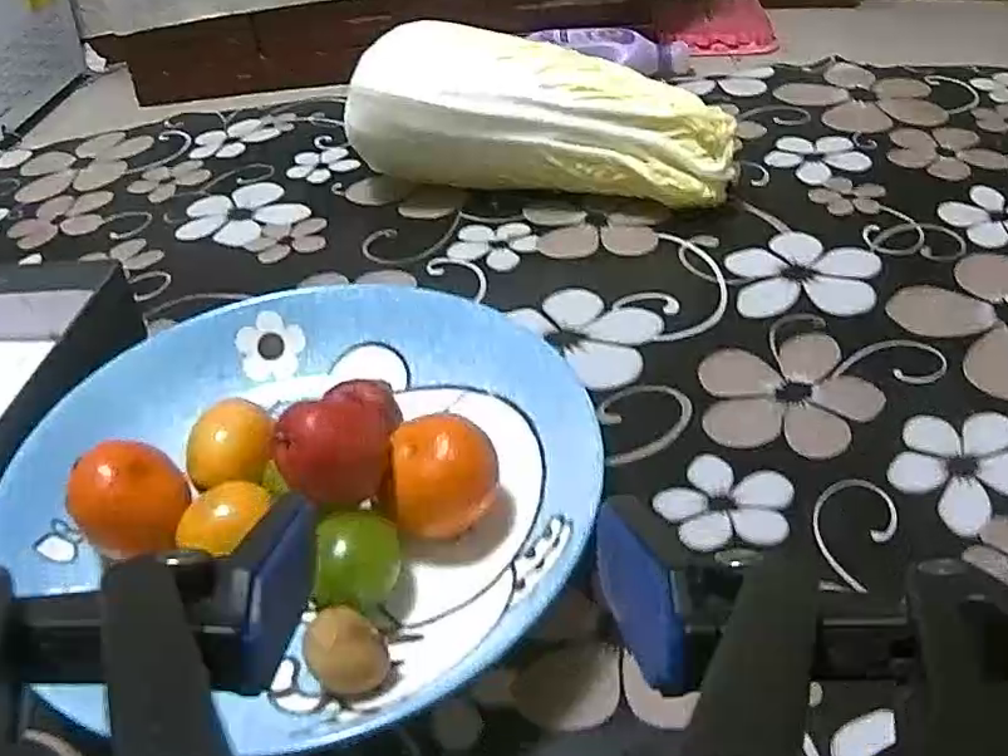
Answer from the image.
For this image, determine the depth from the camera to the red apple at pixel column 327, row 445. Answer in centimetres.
27.0 cm

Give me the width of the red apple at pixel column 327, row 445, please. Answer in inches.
1.4 in

